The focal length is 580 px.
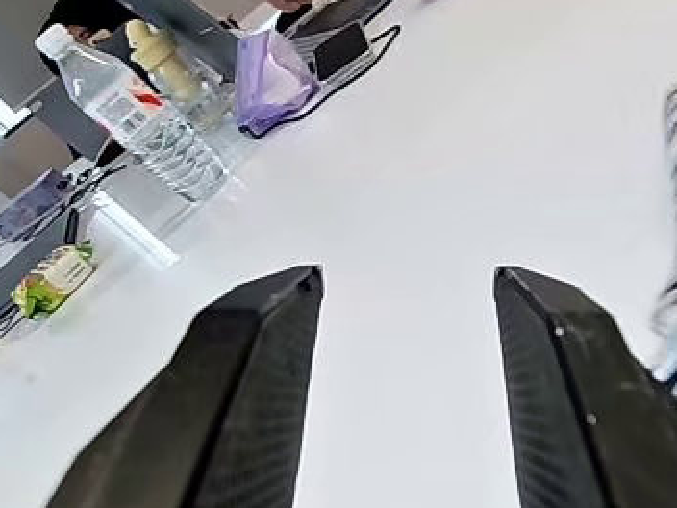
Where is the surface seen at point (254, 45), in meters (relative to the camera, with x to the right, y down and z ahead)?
(-0.102, -0.262, 0.756)

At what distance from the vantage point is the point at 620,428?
0.057m

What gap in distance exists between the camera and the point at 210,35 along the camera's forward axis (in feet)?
2.864

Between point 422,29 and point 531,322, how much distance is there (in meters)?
0.676

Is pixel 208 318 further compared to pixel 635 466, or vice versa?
pixel 208 318

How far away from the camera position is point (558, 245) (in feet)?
0.881

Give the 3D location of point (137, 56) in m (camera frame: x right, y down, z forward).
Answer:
(-0.281, -0.281, 0.886)

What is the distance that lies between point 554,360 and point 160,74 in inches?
35.99

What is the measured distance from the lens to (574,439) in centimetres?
5.9

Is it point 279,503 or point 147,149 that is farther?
point 147,149

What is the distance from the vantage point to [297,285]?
0.290ft

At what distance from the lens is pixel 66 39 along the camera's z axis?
0.644 m

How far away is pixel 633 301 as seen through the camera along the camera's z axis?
0.211 metres

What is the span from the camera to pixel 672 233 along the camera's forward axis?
225mm

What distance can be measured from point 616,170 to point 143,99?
0.521m

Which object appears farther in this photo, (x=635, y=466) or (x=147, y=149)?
(x=147, y=149)

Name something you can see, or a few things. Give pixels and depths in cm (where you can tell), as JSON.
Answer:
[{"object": "soft purple bag", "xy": [270, 81], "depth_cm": 74.1}, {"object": "green packet", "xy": [52, 279], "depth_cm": 75.6}, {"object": "small tan bottle", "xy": [166, 56], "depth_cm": 88.4}, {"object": "clear water bottle", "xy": [135, 122]}]

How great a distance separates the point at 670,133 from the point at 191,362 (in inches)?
10.95
